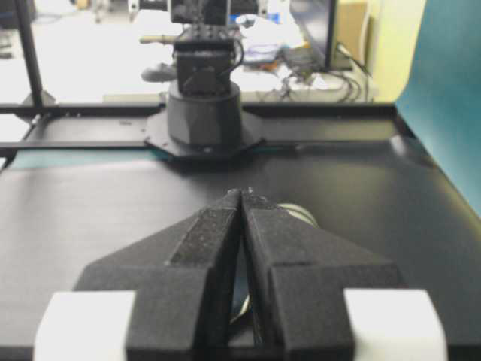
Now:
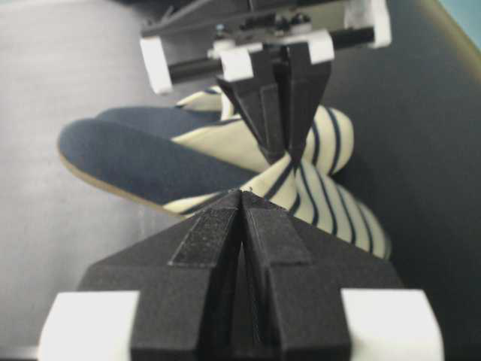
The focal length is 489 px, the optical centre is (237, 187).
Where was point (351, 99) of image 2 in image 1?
hidden
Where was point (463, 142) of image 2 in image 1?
out of view
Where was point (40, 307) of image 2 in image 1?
out of view
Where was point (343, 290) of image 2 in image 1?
on the gripper
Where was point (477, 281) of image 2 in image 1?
out of view
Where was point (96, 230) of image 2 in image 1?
out of view
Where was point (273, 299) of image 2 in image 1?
on the gripper
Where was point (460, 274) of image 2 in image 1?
out of view
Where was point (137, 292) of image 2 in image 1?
on the gripper
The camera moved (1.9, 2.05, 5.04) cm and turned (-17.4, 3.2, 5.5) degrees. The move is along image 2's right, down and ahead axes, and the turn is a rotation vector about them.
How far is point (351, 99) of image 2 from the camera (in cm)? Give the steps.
In image 1: hidden, so can't triangulate
Estimated depth ~ 48.5 cm
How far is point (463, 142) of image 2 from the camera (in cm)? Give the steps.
In image 1: out of view, so can't triangulate
Estimated depth ~ 43.2 cm
